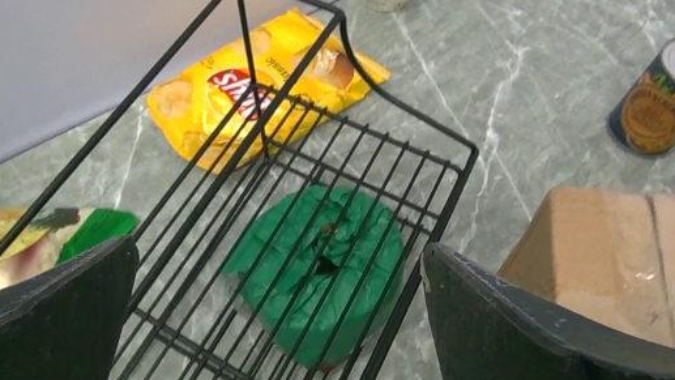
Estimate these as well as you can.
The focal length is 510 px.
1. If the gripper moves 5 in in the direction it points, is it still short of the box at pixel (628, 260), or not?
No
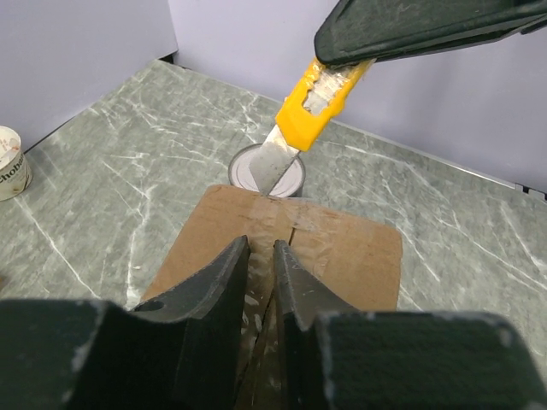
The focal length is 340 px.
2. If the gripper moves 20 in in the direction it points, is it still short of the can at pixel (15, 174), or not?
No
